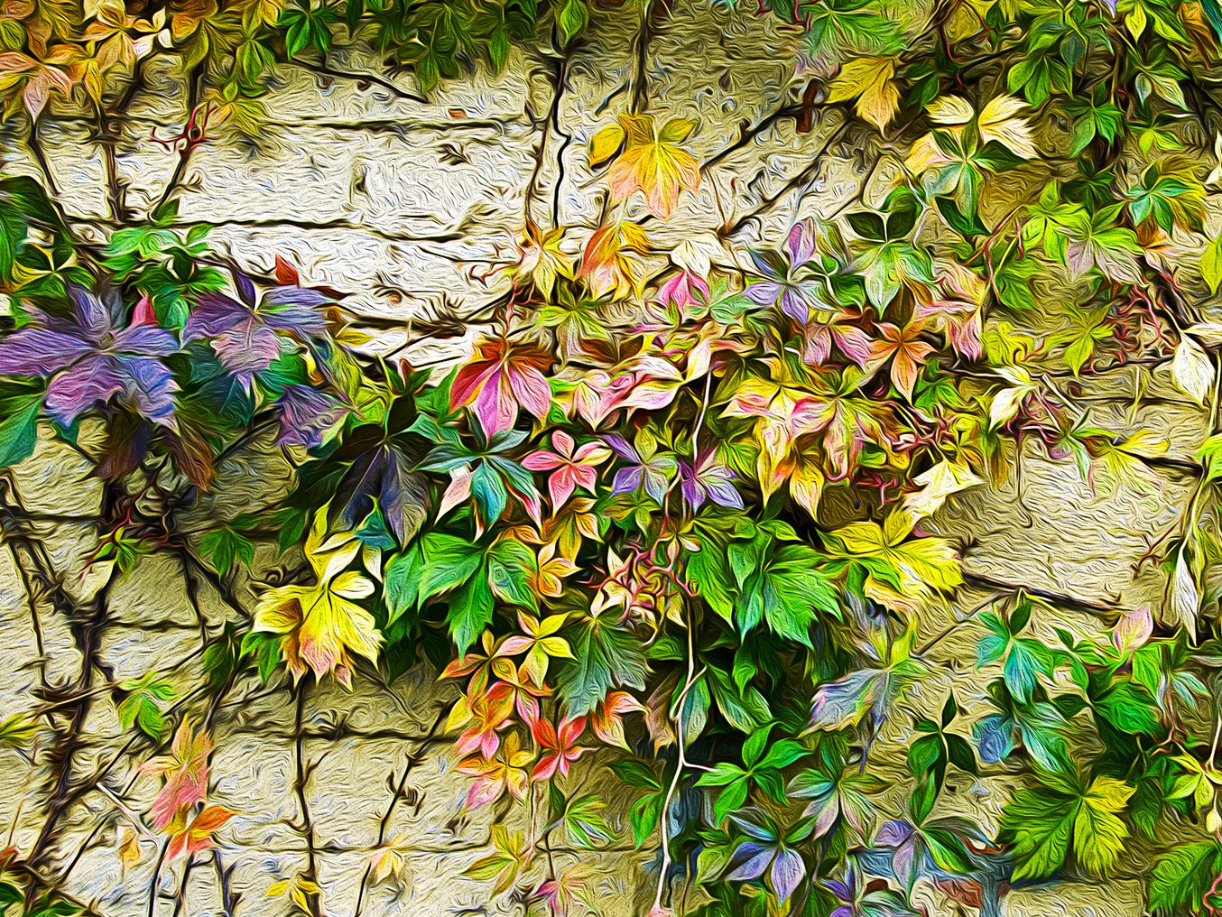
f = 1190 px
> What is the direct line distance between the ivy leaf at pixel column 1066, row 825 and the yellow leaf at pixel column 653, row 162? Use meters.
Approximately 0.559 meters.
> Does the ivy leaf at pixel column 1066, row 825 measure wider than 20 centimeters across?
No.
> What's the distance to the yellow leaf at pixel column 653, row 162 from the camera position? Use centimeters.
The camera is 87.1 centimeters from the yellow leaf at pixel column 653, row 162.
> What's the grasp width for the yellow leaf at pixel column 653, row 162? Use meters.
I'd estimate 0.078 meters.
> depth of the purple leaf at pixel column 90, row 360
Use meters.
That's 0.795 meters.
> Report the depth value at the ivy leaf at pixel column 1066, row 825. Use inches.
Close to 32.8 inches.
